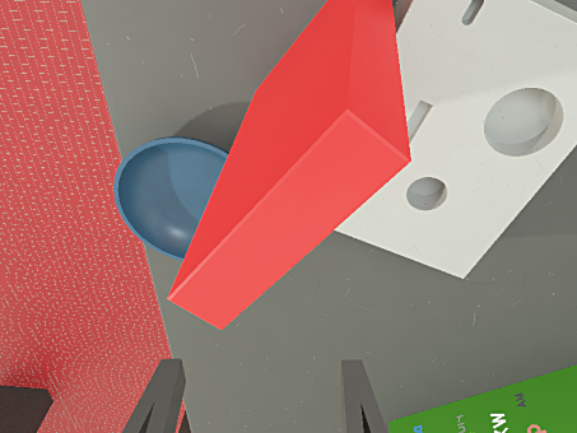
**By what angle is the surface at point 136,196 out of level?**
48°

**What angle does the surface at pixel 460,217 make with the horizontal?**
0°

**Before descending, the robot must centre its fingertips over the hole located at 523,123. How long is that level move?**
10.5 cm

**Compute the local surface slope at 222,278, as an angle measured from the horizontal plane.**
0°

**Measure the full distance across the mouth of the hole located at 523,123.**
3.8 cm

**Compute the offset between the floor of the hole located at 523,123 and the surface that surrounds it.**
1.4 cm

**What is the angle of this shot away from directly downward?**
37°

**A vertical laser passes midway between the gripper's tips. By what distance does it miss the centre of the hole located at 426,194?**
8.7 cm

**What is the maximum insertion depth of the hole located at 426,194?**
1.6 cm

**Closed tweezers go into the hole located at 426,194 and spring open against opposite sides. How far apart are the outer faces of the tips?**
2.3 cm

